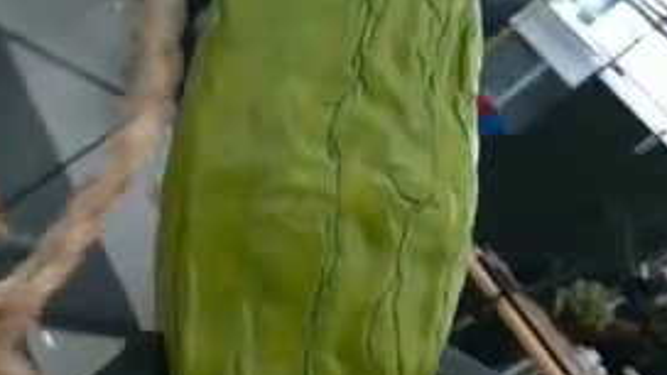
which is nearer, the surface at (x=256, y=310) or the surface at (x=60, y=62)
The surface at (x=256, y=310)
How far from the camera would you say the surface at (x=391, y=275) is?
0.09m
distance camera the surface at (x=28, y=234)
2.08m
